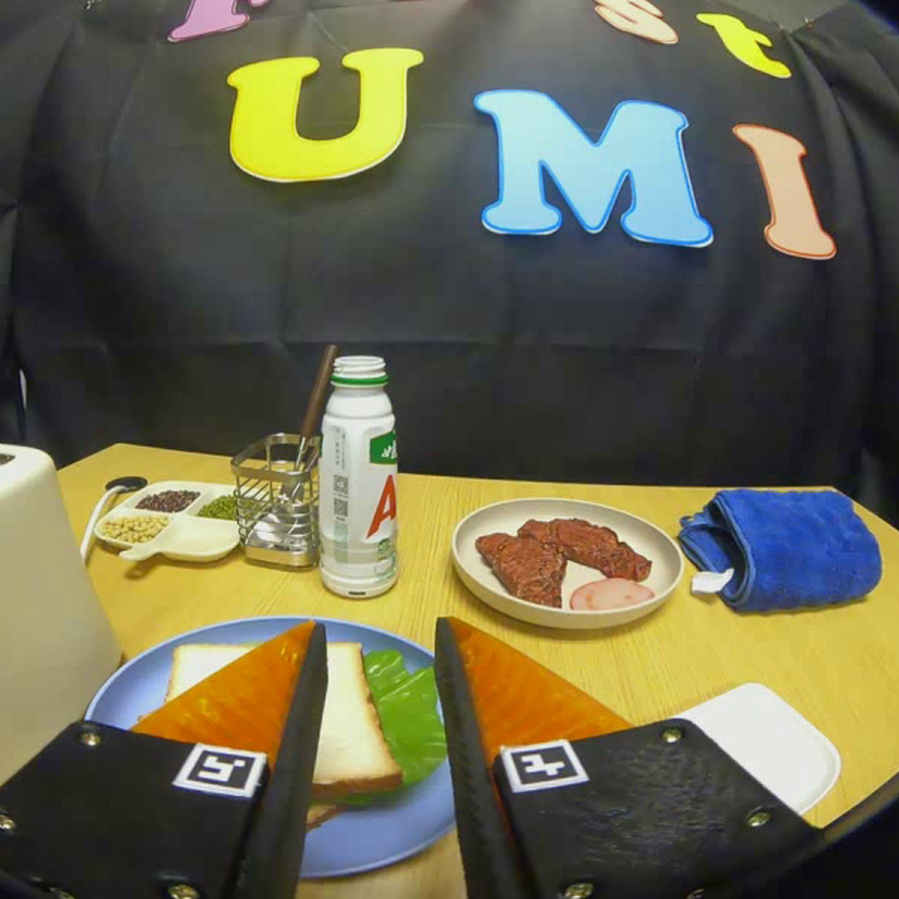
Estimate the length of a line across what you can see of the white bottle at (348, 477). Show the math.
Actual size ≈ 5.4 cm
Edge pixels: (318, 477), (394, 477)
Apparent size = 394 − 318 = 76 px
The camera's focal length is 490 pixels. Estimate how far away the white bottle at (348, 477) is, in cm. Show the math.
Distance = focal length × actual size / apparent size = 490 × 5.4 / 76 = 34.8 cm
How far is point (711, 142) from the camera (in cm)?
52.2
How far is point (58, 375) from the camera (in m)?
0.730
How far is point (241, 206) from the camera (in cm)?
63.4
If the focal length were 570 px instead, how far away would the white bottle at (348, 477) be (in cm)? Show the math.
Distance = focal length × actual size / apparent size = 570 × 5.4 / 76 = 40.5 cm
